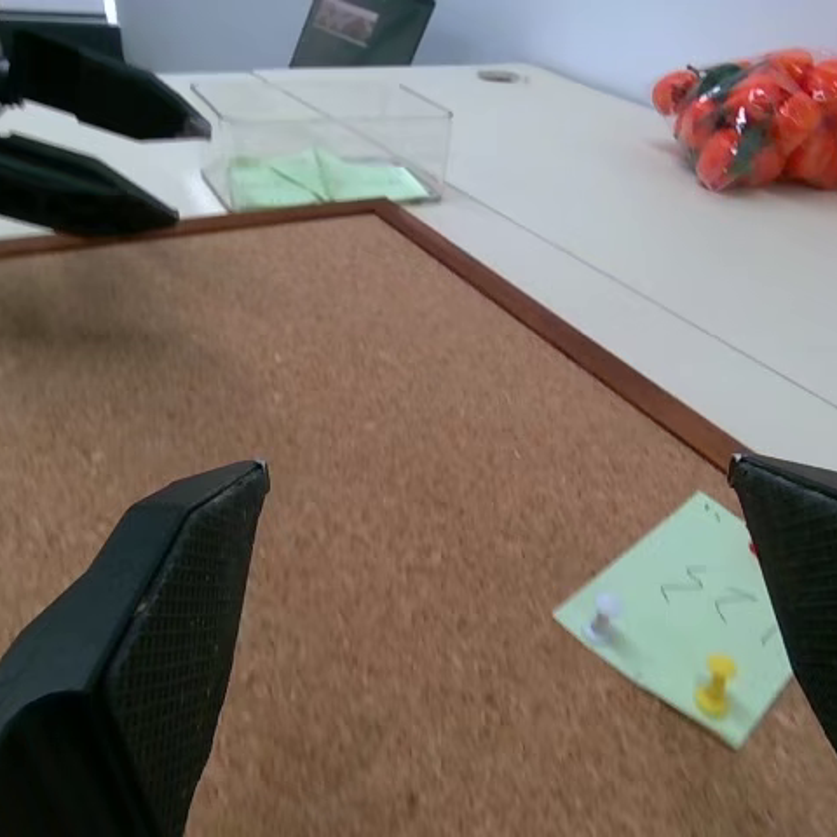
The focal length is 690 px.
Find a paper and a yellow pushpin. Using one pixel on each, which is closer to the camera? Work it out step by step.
Paper: pixel (687, 585), depth ≈ 19.1 cm
Yellow pushpin: pixel (722, 666), depth ≈ 15.8 cm
Depths: 15.8 < 19.1
Answer: yellow pushpin
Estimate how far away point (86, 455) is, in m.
0.204
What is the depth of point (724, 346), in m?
0.338
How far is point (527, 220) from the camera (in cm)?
44.5
